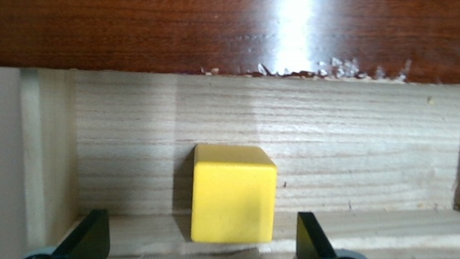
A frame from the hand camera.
### Is the yellow block seen at (235, 176) found on the right side of the jaws from the camera's view? Answer yes or no.
Yes

